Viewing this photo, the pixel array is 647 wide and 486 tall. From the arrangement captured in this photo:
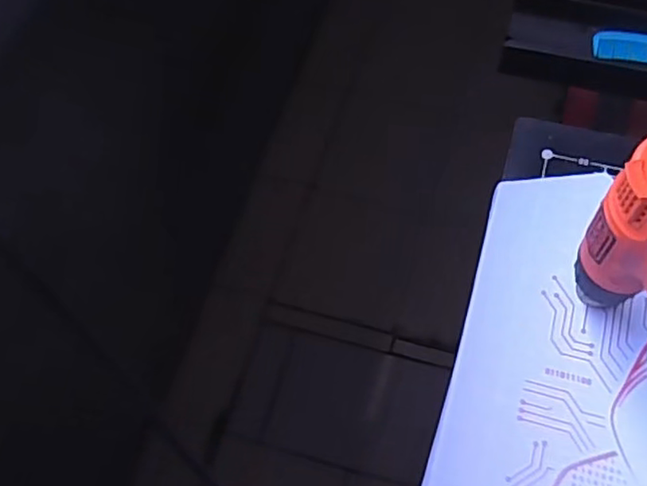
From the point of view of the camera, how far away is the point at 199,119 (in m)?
1.51

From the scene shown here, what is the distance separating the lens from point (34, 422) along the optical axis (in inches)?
46.39

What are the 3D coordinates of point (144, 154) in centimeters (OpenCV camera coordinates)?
(-37.0, -18.9, 135.5)

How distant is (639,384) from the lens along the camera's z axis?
1.700 feet

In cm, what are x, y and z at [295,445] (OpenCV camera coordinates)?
(-5.7, 45.8, 145.7)

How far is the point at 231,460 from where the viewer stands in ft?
4.71

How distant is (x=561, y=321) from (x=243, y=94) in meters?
1.23

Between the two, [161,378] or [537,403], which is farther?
[161,378]

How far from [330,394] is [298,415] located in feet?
0.28

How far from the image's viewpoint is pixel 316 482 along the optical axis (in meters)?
1.45

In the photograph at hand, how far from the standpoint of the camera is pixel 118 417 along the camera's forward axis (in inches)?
53.72

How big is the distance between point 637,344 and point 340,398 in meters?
1.01

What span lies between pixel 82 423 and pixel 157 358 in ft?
0.67

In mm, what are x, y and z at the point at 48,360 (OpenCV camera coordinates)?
(-473, 202, 1173)

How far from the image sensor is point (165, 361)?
1.46 metres

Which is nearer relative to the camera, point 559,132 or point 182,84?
point 559,132

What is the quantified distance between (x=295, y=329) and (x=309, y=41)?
0.85 meters

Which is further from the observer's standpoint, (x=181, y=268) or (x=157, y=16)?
(x=181, y=268)

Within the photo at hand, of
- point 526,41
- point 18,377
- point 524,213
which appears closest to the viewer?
point 524,213

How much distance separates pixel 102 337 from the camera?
4.240 ft

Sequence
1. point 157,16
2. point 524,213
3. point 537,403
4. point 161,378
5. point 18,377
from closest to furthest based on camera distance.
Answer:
point 537,403 < point 524,213 < point 18,377 < point 157,16 < point 161,378

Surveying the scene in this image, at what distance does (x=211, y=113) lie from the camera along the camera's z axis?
1538 mm

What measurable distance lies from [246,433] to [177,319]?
0.30 meters
